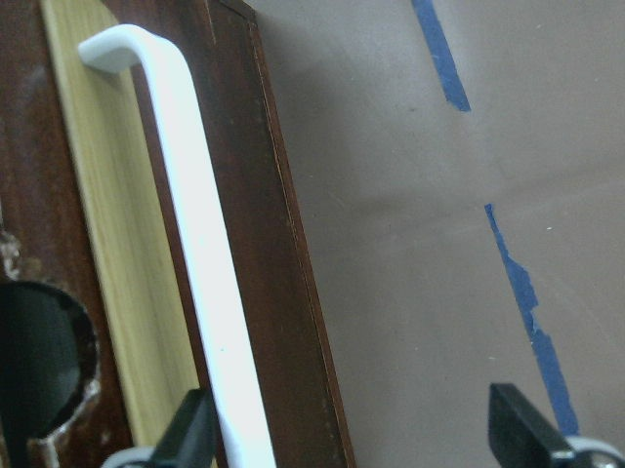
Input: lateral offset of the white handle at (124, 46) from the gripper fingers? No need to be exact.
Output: 3 inches to the left
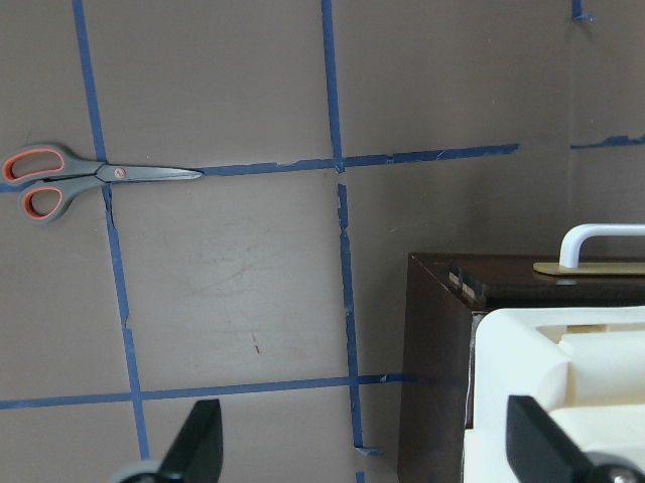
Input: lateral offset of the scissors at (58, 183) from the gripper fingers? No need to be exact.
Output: 11 inches to the left
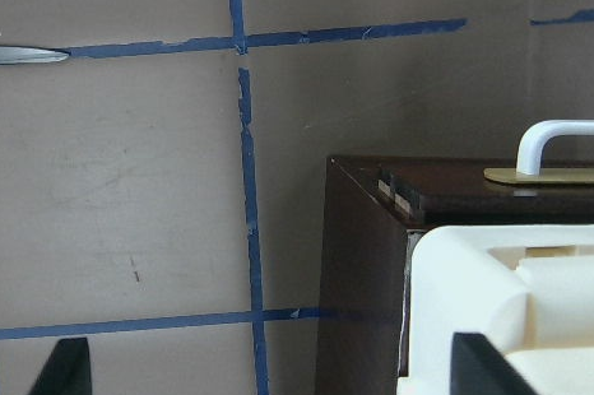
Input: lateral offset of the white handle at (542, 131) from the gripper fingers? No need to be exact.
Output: 7 inches to the right
